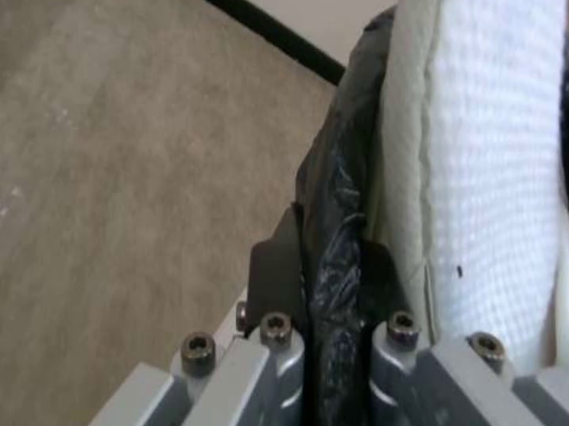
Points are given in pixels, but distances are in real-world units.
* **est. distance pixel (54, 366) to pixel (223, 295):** 23.0 centimetres
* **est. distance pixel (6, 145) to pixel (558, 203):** 62.3 centimetres
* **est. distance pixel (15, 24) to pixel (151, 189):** 32.2 centimetres
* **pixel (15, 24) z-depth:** 65.1 centimetres
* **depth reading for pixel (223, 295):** 57.6 centimetres
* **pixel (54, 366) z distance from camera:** 41.9 centimetres
